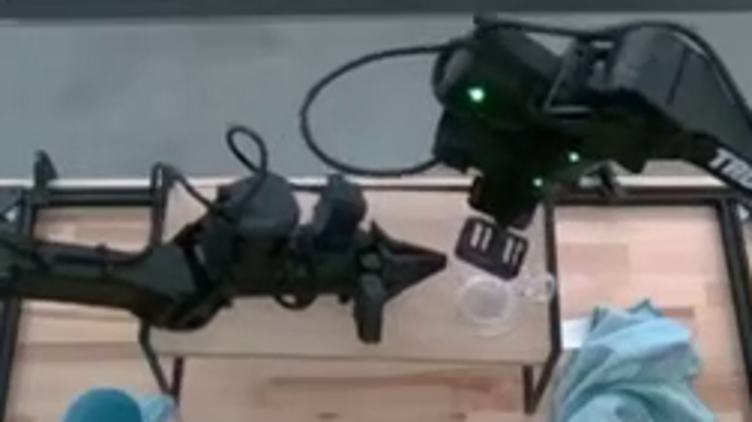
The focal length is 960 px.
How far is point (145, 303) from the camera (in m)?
0.829
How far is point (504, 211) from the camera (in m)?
0.772
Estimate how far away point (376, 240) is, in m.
0.904
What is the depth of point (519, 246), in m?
0.765
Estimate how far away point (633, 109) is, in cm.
60.8
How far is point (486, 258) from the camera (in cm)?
75.9
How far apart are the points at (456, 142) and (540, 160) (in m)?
0.065
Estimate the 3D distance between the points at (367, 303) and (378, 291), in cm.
1.5
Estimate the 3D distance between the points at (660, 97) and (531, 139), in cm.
12.8
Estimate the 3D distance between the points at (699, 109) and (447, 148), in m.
0.193
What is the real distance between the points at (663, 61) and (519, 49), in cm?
9.4
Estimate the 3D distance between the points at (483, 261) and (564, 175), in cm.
9.4
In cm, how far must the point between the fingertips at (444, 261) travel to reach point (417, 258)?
3.3
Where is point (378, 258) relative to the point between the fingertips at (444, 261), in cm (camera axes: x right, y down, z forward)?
-6.5, 0.0, -4.2
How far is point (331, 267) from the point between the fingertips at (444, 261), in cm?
11.7
